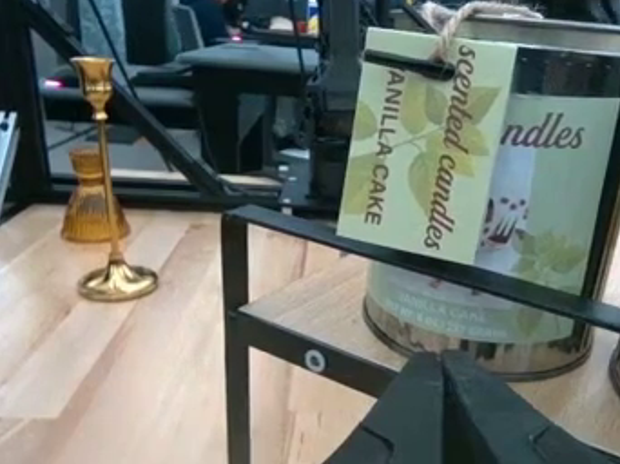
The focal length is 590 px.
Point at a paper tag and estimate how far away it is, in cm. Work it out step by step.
Position in the image: (430, 124)
Opposite edges: (352, 131), (495, 155)
Span in the image = sqrt((495 - 352)^2 + (155 - 131)^2) = 145 px
True span: about 3.5 cm
Depth = focal length * true span / span in the image = 590 * 3.5 / 145 = 14.2 cm
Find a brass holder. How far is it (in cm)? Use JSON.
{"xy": [120, 281], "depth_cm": 51.7}
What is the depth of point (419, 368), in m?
0.10
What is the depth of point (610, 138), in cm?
14.2
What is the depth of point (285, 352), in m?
0.19
